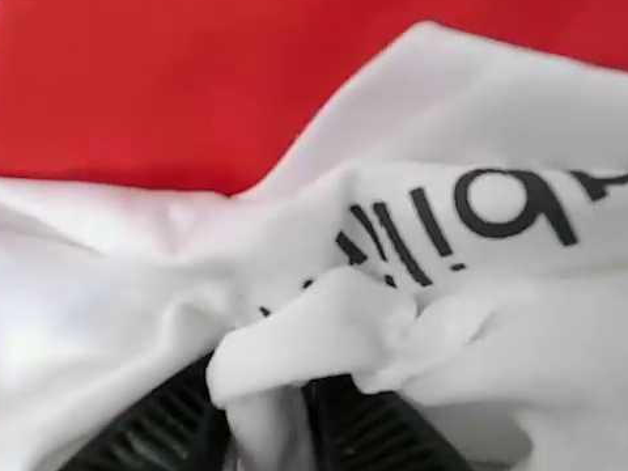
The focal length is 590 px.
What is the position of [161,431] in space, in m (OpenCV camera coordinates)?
(-0.025, 0.033, 0.097)

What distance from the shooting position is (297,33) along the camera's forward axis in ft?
0.369

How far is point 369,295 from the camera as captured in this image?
0.356ft

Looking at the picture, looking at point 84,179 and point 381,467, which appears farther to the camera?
point 84,179

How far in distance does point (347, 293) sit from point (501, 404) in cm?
3.3

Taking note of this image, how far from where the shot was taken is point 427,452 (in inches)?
3.69

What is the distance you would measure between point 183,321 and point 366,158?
0.152ft

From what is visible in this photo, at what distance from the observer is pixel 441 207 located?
102 millimetres

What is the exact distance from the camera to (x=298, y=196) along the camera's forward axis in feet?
0.360

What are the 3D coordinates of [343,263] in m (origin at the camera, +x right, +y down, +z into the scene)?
(0.005, 0.005, 0.110)

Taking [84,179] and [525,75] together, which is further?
[84,179]

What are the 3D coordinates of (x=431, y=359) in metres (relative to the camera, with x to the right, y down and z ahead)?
(0.021, 0.022, 0.106)

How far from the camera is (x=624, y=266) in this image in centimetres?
10.2

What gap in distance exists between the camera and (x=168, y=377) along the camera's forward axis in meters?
0.113

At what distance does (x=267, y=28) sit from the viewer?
112mm

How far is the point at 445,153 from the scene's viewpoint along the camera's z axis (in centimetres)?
10.6

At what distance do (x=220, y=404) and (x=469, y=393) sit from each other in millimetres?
44

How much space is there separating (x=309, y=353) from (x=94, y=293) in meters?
0.047

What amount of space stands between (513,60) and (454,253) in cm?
3.3

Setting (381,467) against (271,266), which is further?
(271,266)
